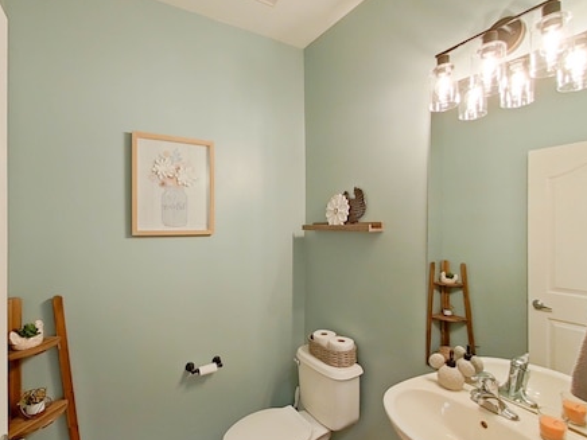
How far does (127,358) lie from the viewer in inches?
59.1

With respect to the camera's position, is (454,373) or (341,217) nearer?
(454,373)

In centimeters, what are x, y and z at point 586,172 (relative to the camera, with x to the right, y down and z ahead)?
(83, -13, 97)

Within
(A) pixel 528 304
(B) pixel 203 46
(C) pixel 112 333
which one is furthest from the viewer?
(B) pixel 203 46

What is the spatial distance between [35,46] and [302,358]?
2.01 m

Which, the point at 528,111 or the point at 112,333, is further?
the point at 112,333

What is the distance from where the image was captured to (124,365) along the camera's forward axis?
149 centimetres

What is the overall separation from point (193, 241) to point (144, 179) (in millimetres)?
407

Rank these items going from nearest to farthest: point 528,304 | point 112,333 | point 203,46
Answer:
1. point 528,304
2. point 112,333
3. point 203,46

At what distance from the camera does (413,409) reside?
3.83 ft

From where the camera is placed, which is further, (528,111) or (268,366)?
(268,366)

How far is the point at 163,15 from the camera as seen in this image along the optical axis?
1.64 meters

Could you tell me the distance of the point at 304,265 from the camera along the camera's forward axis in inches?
82.5

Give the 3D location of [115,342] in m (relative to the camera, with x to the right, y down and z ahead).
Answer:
(-0.89, 0.61, 1.48)

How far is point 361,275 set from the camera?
1.69 metres

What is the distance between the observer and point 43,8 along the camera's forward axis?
1.36m

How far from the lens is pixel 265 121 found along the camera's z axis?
1971 millimetres

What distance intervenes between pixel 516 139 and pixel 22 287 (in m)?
2.02

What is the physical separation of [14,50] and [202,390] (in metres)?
1.87

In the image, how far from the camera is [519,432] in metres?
0.97

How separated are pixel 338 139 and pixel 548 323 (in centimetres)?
126

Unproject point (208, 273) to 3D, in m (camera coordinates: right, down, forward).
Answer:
(-0.49, 0.31, 1.74)

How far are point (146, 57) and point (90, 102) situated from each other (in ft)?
1.23
